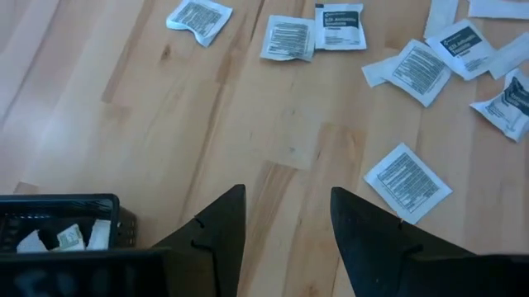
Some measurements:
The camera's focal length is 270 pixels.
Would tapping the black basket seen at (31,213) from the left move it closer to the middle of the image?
yes
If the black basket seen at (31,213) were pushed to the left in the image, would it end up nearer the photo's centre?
no
